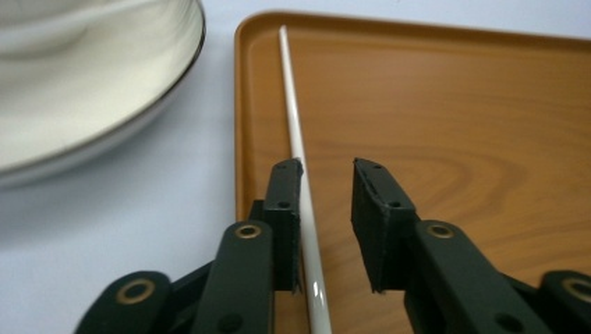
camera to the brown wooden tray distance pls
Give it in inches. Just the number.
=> 7.1
